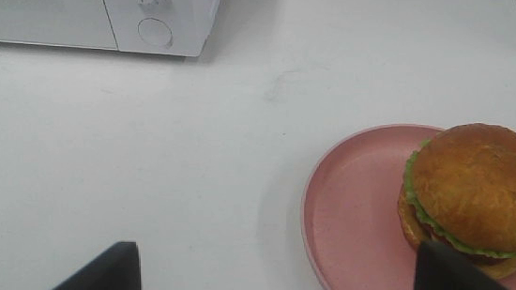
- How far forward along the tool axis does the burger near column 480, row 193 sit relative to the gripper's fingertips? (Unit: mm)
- About 173 mm.
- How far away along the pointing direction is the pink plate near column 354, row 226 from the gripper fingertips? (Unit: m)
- About 0.240 m.
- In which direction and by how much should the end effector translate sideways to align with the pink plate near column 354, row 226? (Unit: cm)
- Close to 6.8 cm to the right.
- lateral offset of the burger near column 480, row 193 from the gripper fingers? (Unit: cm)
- 13.5 cm to the right to line up with the burger near column 480, row 193.
